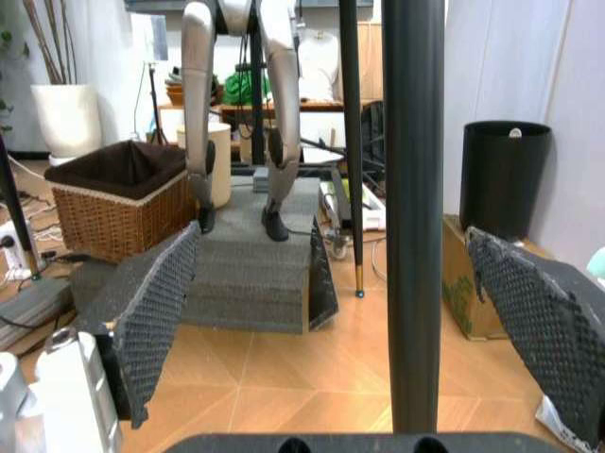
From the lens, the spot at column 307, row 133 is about 2.064 m away.
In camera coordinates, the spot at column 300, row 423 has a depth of 0.673 m.
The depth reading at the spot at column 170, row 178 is 1.047 m.
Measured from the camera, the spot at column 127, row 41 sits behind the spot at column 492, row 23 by 1.258 m.
